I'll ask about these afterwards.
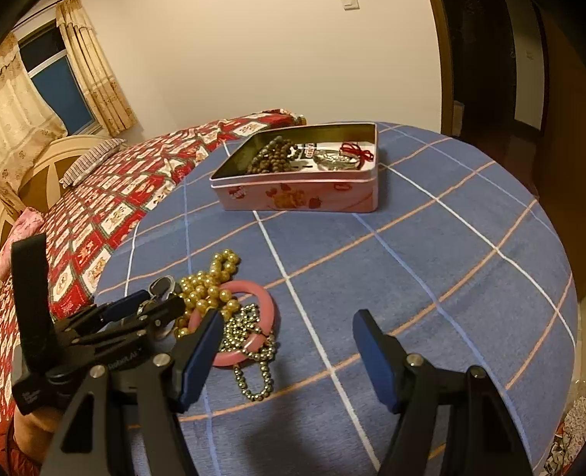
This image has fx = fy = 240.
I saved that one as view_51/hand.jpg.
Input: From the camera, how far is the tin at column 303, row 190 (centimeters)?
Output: 24.2 cm
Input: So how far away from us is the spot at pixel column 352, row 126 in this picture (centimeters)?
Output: 31.2 cm
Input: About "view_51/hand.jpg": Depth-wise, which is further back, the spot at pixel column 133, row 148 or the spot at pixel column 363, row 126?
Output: the spot at pixel column 133, row 148
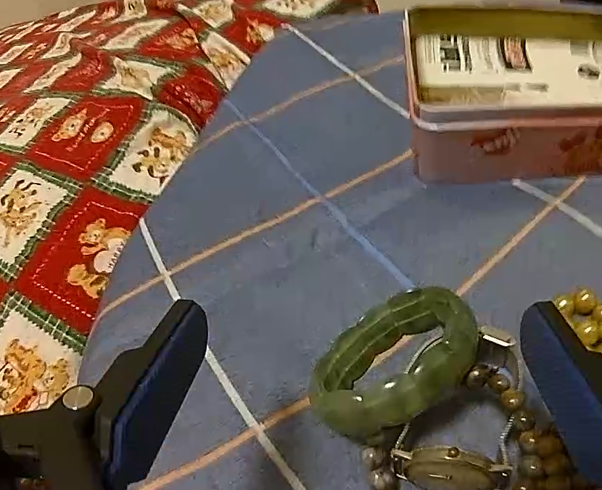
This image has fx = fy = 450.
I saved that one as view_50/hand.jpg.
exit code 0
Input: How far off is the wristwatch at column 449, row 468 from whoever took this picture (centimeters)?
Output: 12.4 cm
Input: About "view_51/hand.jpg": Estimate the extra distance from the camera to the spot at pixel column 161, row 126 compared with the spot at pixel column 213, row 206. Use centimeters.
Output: 165.5 cm
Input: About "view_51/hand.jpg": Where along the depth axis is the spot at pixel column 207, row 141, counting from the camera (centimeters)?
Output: 54.0 cm
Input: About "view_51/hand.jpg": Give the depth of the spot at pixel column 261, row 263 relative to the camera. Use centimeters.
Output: 22.0 cm
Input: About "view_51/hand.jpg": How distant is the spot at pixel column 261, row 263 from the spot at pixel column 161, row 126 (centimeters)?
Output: 249.1 cm
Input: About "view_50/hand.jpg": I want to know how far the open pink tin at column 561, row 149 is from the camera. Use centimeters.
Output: 20.5 cm
